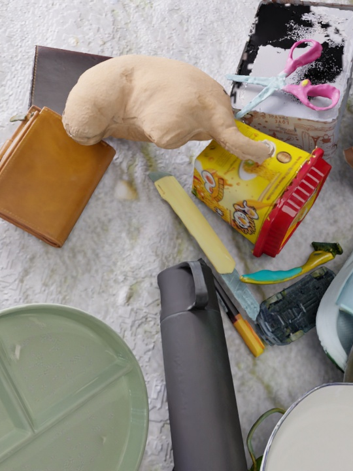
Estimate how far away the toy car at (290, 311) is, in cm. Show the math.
Edges: (255, 325), (334, 275)
Physical size parallel to the image plane ≈ 10.4 cm
Size in the image = √((334 - 255)² + (325 - 275)²) = 93 px
Focal length ≈ 600 px
Depth = focal length × physical size / size in the image = 600 × 10.4 / 93 = 67.1 cm
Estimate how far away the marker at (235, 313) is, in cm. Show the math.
Edges: (213, 280), (263, 352)
Physical size parallel to the image plane ≈ 9.6 cm
Size in the image = √((263 - 213)² + (352 - 280)²) = 88 px
Depth = focal length × physical size / size in the image = 600 × 9.6 / 88 = 65.5 cm
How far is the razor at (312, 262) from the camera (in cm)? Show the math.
Edges: (251, 283), (338, 243)
Physical size parallel to the image plane ≈ 10.6 cm
Size in the image = √((338 - 251)² + (283 - 243)²) = 96 px
Depth = focal length × physical size / size in the image = 600 × 10.6 / 96 = 66.2 cm
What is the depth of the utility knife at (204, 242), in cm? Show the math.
Edges: (157, 172), (258, 313)
Physical size parallel to the image plane ≈ 19.0 cm
Size in the image = √((258 - 157)² + (313 - 172)²) = 173 px
Depth = focal length × physical size / size in the image = 600 × 19.0 / 173 = 65.9 cm
